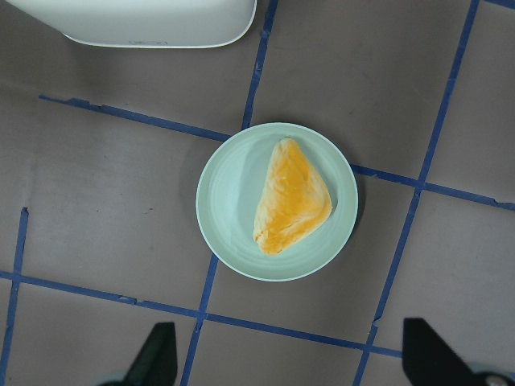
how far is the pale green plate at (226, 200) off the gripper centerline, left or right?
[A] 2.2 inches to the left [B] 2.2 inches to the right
A
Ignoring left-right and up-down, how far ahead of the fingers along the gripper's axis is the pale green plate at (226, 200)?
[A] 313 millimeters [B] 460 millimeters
A
